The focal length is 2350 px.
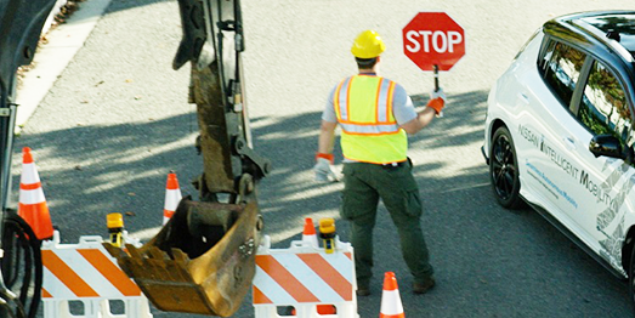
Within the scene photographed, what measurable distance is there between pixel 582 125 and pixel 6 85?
771cm

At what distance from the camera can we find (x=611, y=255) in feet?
57.6

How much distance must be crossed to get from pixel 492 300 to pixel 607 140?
1568 millimetres

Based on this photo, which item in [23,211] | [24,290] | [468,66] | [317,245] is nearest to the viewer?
[24,290]

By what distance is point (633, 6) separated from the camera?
28073 mm

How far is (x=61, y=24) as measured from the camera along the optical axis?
27903 millimetres

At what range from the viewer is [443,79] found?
82.4 feet

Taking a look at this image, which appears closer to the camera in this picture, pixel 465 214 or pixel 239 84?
pixel 239 84

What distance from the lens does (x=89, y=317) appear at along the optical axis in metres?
15.6

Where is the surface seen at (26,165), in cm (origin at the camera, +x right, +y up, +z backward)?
(-240, -6, -1948)

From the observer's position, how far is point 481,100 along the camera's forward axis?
24.2 meters

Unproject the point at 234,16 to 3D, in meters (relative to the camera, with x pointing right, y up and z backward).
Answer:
(-0.56, 0.97, -16.06)

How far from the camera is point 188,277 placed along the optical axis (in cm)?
1334

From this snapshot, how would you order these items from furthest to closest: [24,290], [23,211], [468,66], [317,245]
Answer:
[468,66] → [23,211] → [317,245] → [24,290]

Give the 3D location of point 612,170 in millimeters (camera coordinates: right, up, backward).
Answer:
(2198, -86, -17464)

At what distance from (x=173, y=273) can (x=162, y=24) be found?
14.6 m

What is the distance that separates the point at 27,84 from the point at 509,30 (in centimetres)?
577

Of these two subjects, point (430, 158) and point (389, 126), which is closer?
point (389, 126)

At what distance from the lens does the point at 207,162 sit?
15918 millimetres

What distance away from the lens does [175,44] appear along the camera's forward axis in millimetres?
27047

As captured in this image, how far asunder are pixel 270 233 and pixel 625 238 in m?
3.58

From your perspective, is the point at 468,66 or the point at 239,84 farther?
the point at 468,66

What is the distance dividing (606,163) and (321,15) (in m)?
11.0
